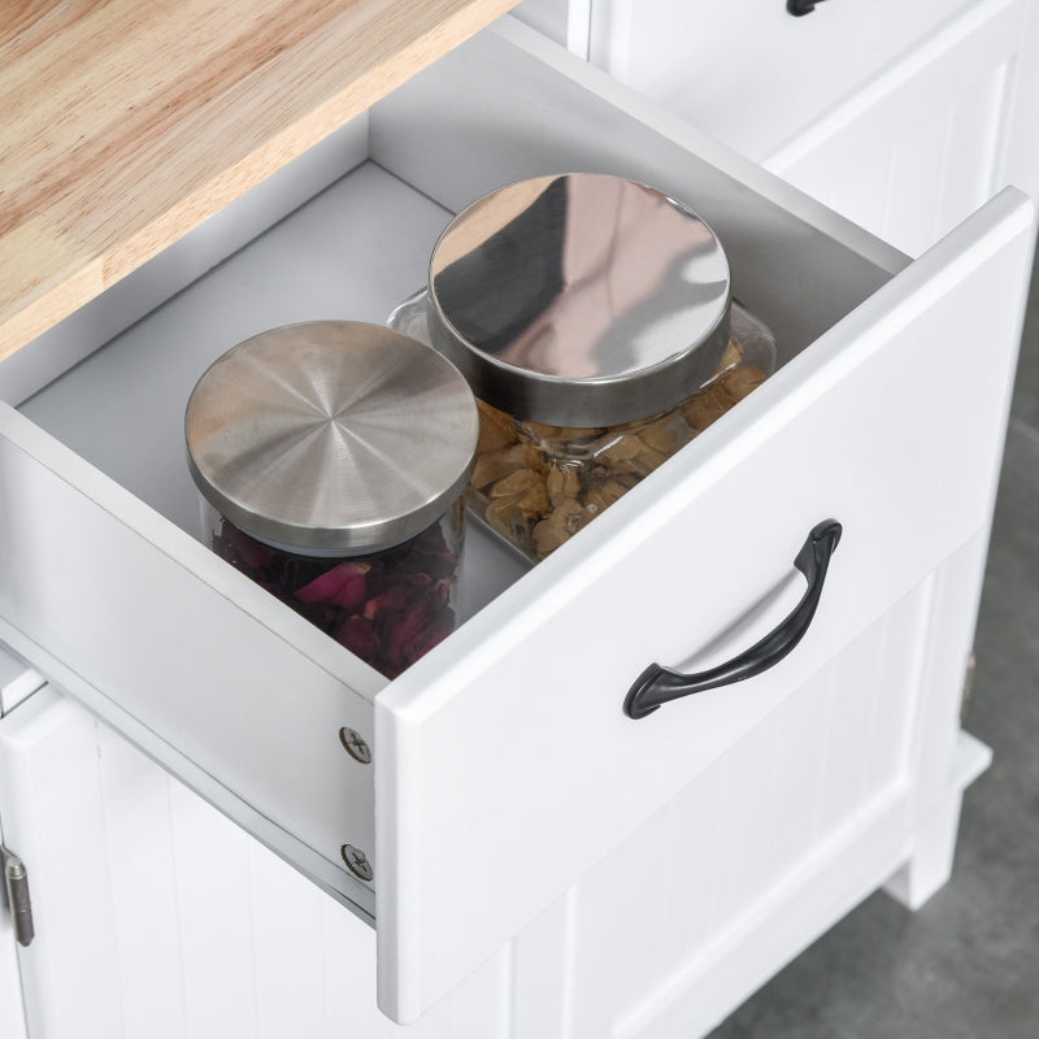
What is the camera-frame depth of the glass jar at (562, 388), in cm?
141.9
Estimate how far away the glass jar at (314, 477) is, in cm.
136.8
